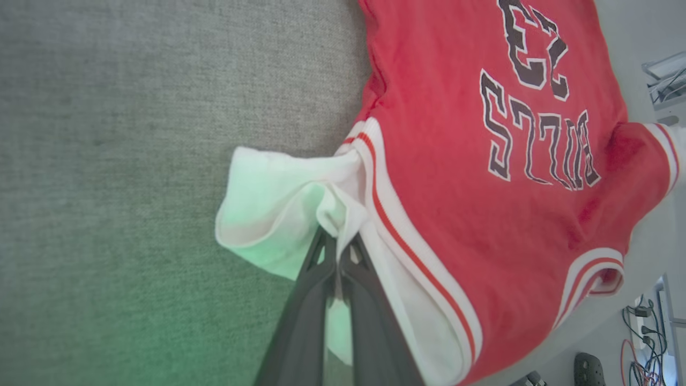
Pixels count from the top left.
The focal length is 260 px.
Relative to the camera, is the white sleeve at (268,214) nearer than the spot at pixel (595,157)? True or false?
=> True
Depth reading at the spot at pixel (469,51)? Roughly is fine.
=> 17 centimeters
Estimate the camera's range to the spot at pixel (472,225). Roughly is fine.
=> 16 centimeters
